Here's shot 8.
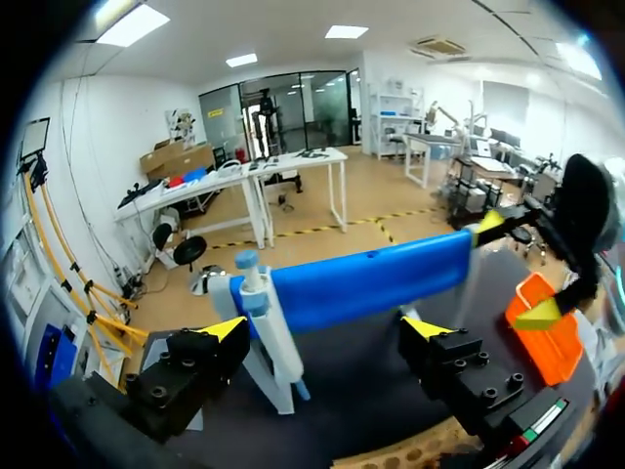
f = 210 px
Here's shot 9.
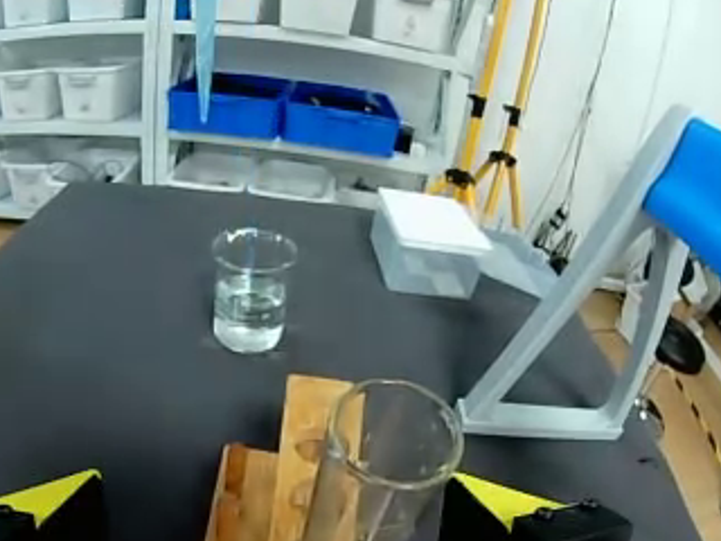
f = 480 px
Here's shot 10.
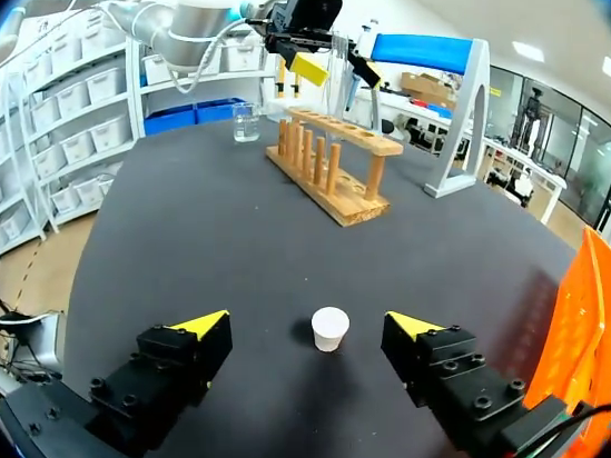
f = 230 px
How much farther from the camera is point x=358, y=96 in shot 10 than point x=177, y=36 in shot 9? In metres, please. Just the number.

0.63

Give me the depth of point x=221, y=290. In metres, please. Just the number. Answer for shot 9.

0.35

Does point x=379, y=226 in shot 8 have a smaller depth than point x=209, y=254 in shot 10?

No

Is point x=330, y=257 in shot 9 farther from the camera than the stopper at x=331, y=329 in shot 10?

Yes

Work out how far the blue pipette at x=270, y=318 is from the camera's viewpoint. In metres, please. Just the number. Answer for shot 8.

0.15

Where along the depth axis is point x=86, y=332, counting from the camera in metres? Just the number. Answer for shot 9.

0.35

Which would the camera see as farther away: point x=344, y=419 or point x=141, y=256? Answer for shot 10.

point x=141, y=256

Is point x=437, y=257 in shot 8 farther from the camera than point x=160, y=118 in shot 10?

No

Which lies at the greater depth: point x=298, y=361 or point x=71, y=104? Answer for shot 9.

point x=71, y=104

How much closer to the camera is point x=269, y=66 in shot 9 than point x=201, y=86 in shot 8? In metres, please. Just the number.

1.42

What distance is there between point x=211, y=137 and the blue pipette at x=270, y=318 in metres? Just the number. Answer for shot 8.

5.94

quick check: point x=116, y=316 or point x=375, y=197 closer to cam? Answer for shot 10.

point x=116, y=316

